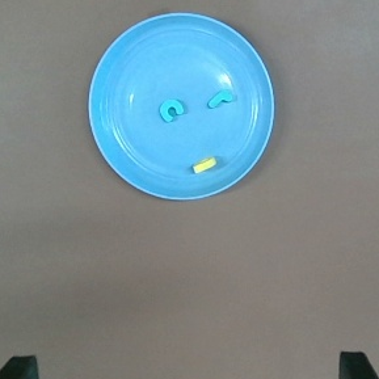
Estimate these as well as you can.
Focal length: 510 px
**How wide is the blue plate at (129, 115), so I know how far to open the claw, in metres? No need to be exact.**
0.20 metres.

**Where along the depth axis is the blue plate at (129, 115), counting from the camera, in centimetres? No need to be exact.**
56 centimetres.

